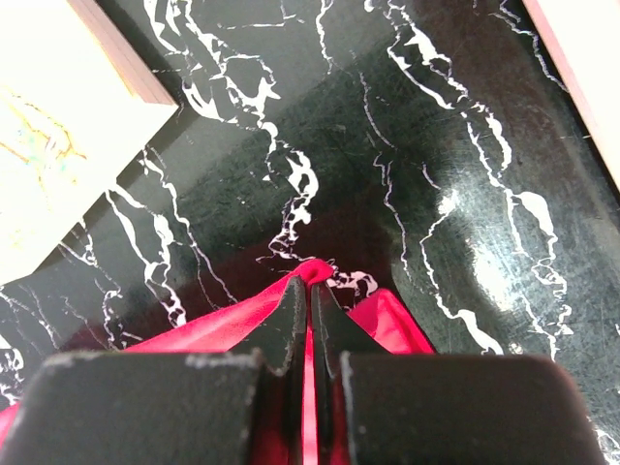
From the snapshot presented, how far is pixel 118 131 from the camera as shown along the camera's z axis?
8.19 inches

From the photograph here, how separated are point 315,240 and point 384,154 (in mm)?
65

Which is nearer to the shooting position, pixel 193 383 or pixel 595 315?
pixel 193 383

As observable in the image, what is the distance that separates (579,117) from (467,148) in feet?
0.166

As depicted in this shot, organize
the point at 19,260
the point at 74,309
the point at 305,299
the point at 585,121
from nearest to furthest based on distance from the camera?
the point at 305,299
the point at 585,121
the point at 19,260
the point at 74,309

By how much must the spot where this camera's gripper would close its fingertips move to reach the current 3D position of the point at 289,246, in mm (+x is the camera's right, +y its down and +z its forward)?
(-13, -13, 86)

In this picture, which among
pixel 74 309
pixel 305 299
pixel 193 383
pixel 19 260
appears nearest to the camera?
pixel 193 383

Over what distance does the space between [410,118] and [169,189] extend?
0.156 m

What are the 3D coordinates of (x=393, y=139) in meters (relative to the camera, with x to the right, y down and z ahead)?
(0.042, -0.052, 0.201)

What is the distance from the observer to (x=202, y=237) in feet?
0.819

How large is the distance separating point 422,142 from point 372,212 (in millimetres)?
46

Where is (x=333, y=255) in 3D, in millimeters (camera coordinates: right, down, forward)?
(12, 11, 229)

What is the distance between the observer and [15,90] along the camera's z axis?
0.224m

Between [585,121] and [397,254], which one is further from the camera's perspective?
[397,254]

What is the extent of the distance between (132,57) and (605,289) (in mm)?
288

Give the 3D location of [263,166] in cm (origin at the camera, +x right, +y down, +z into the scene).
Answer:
(-3.0, -4.2, 22.5)

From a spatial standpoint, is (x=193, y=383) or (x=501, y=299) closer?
(x=193, y=383)

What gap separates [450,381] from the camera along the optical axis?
3.2 cm

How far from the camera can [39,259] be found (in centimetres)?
28.5

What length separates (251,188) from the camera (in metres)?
0.231

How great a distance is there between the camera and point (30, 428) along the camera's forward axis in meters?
0.030

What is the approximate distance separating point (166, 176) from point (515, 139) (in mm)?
204

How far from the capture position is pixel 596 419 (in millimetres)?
216

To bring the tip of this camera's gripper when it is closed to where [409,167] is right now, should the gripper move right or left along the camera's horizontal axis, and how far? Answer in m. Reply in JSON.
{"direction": "right", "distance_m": 0.053}

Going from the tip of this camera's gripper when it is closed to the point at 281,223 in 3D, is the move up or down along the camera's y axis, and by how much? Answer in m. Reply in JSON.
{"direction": "up", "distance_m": 0.028}

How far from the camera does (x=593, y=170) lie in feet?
0.596

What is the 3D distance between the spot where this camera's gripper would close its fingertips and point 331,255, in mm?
82
